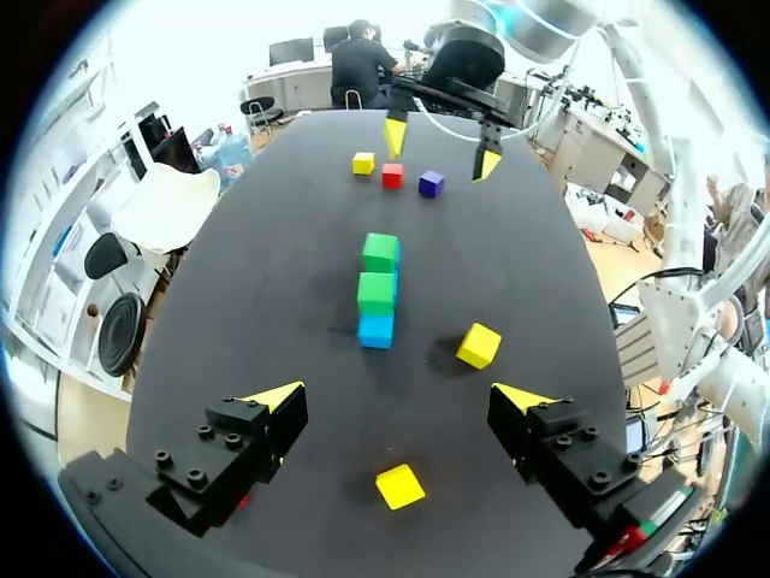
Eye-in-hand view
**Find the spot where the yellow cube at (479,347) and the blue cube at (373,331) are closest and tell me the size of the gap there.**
64 millimetres

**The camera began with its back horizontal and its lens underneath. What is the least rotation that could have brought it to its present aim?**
32 deg

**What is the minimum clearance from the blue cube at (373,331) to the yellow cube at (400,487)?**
113 millimetres

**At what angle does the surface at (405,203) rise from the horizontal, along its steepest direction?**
0 deg

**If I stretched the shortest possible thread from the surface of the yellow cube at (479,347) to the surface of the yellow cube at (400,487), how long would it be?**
116 millimetres

